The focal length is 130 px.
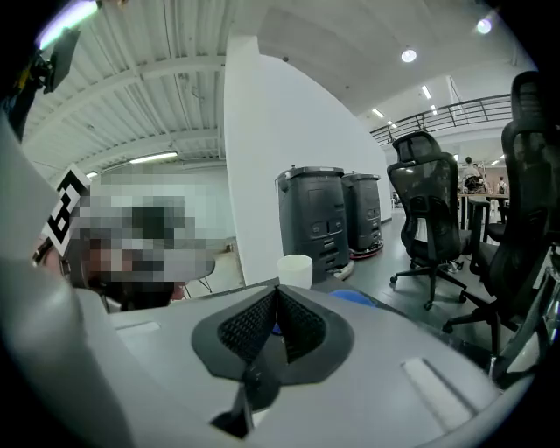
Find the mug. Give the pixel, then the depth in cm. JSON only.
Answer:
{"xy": [296, 271], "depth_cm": 25.8}

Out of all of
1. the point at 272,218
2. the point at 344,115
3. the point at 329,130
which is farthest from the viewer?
the point at 344,115

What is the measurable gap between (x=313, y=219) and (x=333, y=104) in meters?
2.47

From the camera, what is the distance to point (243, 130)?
63.1 cm

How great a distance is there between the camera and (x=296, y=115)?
4.750 ft

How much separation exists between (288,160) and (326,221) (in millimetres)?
819

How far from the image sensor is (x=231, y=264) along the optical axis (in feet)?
8.44

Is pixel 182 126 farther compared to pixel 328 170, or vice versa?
pixel 182 126

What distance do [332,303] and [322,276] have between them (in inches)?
12.55

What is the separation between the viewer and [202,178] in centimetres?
333.4

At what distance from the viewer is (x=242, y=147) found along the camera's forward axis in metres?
0.64

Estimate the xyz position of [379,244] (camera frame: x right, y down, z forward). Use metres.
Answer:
(1.305, 0.303, 1.482)

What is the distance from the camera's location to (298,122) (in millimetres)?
1465

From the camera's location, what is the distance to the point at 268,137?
2.265ft

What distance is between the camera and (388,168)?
2.458ft

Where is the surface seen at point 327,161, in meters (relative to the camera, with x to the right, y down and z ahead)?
(0.670, -0.840, 1.696)

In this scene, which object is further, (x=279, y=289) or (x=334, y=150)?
(x=334, y=150)

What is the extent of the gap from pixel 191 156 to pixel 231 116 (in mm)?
3433

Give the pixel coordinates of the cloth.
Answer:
(355, 299)
